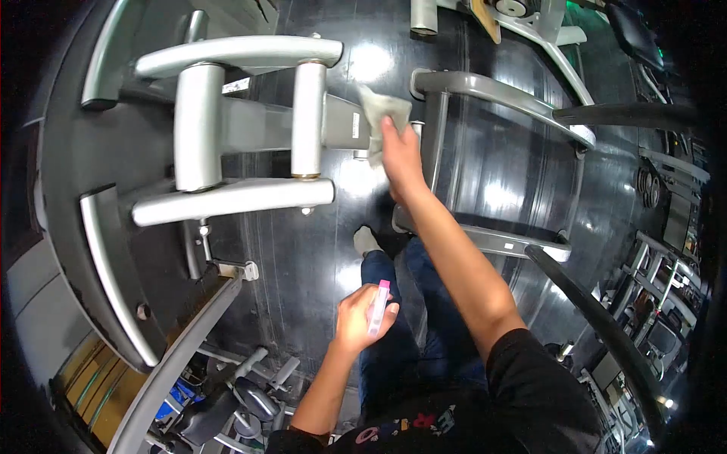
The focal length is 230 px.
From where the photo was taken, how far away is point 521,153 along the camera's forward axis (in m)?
0.899

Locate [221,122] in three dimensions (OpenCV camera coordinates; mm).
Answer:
(-162, -134, 208)

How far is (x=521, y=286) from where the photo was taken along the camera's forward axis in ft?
3.839

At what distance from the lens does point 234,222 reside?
3.540 feet

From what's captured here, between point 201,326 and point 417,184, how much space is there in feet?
2.966

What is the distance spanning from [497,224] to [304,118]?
3.599 feet

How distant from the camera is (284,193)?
0.840 ft

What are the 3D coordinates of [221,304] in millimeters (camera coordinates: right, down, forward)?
(-622, 294, 868)

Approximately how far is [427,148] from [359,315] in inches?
28.35

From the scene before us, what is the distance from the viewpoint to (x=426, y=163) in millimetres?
843

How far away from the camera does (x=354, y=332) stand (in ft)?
1.135

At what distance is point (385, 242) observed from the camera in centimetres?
111.4

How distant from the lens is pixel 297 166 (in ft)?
0.865

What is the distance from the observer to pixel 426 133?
0.819 m

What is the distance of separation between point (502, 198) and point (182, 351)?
151.2 centimetres

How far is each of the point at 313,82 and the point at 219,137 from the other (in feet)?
0.417

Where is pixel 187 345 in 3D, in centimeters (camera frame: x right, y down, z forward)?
(-63.2, 38.8, 60.3)

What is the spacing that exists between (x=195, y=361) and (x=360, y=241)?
228.5 cm
